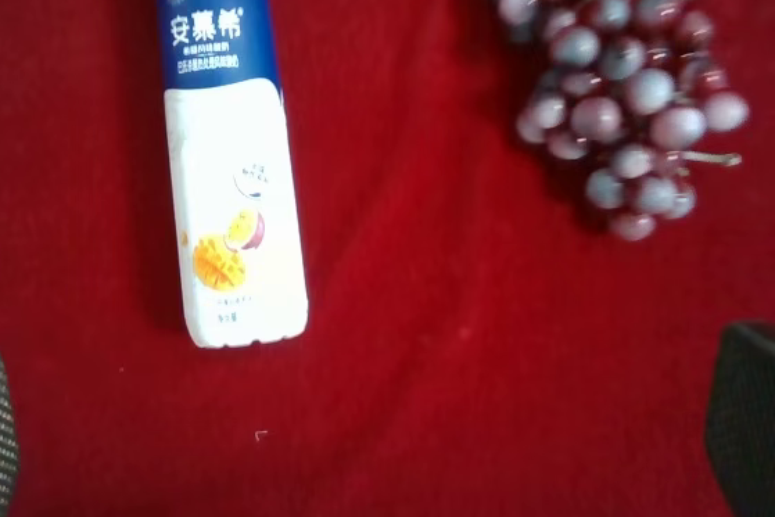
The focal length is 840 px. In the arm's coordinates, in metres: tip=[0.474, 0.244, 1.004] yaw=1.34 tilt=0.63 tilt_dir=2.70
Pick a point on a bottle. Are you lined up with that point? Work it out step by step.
Bottle: at (243, 284)
Where the gripper would land, going straight down: (257, 378)
Gap right in the picture ≈ -0.007 m
Gap up in the picture ≈ 0.035 m
Picture right, in the arm's axes = (cos(yaw), sin(yaw)) = (cos(1.34), sin(1.34)) = (0.229, 0.973)
Picture up, in the arm's axes = (-sin(yaw), cos(yaw)) = (-0.973, 0.229)
Move = gap right × picture right + gap up × picture up = -0.007 × (0.229, 0.973) + 0.035 × (-0.973, 0.229) = (-0.036, 0.001) m
Goal = tip + move = (0.474, 0.244) + (-0.036, 0.001) = (0.438, 0.245) m
Distance to move = √((-0.036)² + 0.001²) = 0.036 m
Lined up (within 0.02 m)? 0.036 ≥ 0.02, so no
